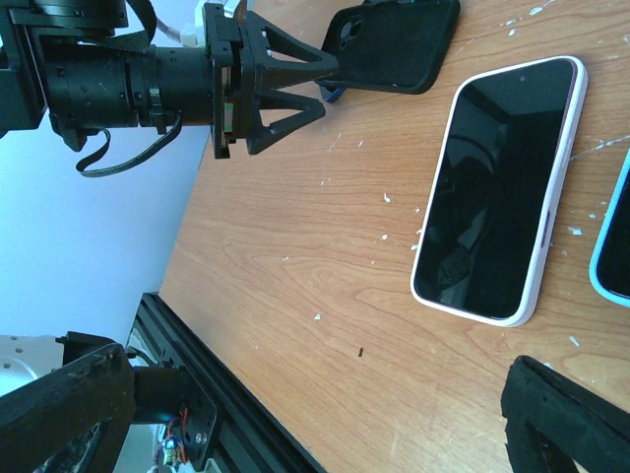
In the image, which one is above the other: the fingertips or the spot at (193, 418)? the fingertips
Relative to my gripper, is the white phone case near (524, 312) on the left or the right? right
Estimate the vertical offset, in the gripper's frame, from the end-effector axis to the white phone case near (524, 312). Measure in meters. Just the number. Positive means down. +0.050
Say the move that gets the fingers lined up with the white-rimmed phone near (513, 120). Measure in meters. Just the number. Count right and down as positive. (+0.110, -0.029)
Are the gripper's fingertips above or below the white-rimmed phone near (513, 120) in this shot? below
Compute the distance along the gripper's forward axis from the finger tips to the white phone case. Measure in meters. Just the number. 0.082
